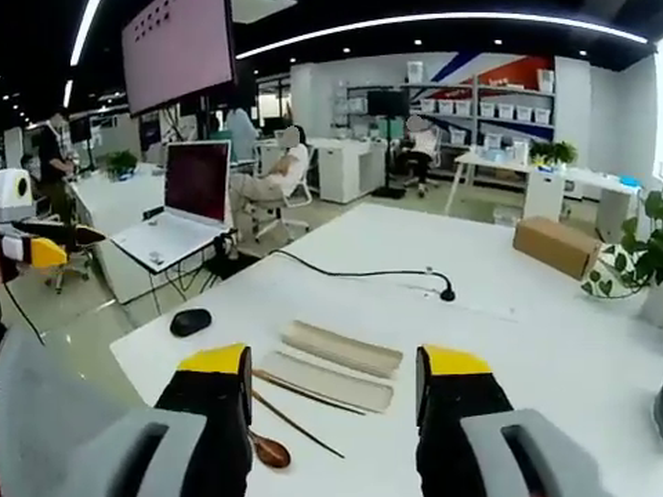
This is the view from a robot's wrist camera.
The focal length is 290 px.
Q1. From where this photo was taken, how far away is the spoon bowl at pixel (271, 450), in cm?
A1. 33.2 cm

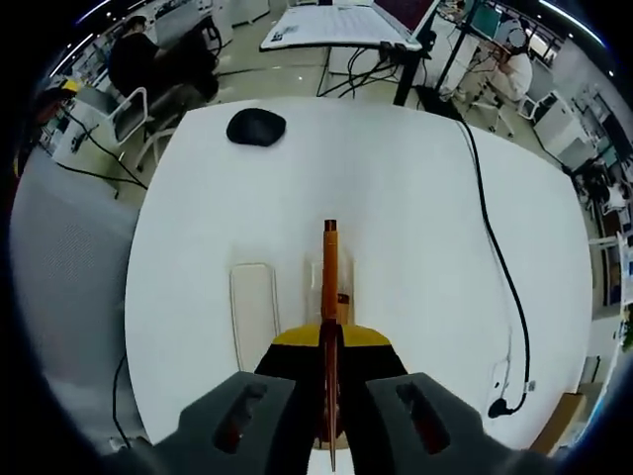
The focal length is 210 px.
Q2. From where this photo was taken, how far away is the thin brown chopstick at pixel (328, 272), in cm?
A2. 12.6 cm

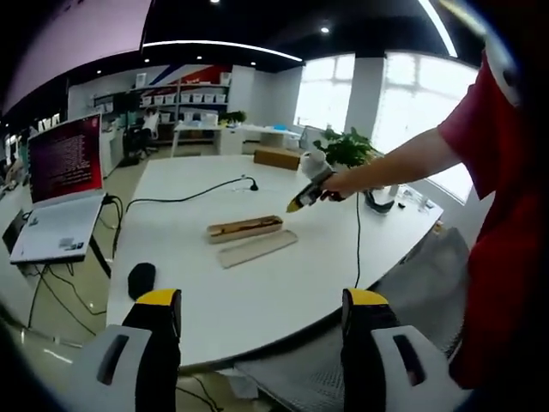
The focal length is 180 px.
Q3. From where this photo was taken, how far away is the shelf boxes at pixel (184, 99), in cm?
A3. 438.7 cm

